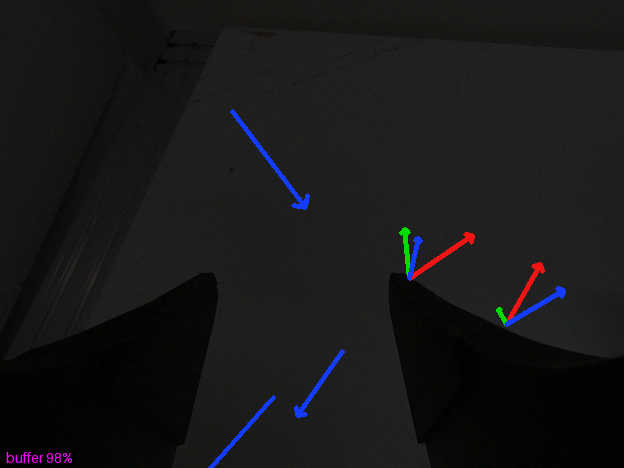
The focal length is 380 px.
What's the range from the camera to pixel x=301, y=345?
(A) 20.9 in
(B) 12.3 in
(B) 12.3 in
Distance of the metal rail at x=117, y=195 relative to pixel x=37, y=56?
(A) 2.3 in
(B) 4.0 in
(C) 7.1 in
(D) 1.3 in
(C) 7.1 in
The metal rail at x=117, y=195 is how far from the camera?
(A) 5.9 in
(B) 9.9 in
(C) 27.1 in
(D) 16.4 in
(D) 16.4 in
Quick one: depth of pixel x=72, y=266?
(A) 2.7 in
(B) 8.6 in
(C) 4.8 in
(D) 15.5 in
(D) 15.5 in
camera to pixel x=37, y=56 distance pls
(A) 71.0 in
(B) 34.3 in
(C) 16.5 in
(C) 16.5 in
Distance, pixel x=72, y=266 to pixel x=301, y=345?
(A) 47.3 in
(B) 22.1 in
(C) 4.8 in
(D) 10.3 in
(D) 10.3 in
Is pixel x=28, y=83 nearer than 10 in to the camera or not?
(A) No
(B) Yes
(A) No
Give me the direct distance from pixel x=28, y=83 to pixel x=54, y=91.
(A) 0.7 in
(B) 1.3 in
(B) 1.3 in
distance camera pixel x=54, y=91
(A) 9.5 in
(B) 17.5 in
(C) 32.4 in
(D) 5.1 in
(B) 17.5 in
